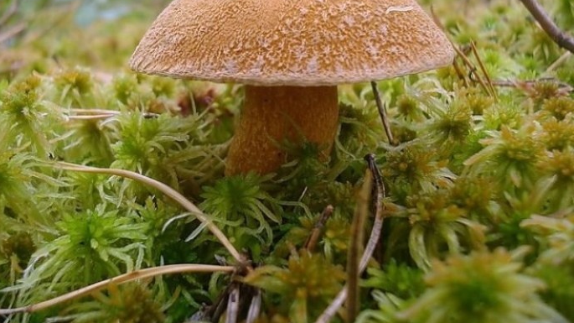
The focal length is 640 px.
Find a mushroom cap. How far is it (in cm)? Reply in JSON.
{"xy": [291, 27], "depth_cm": 14.2}
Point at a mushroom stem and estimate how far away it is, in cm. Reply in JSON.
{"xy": [281, 126], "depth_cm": 17.3}
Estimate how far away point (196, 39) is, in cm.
14.8
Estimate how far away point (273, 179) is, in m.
0.172
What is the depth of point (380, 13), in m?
0.148
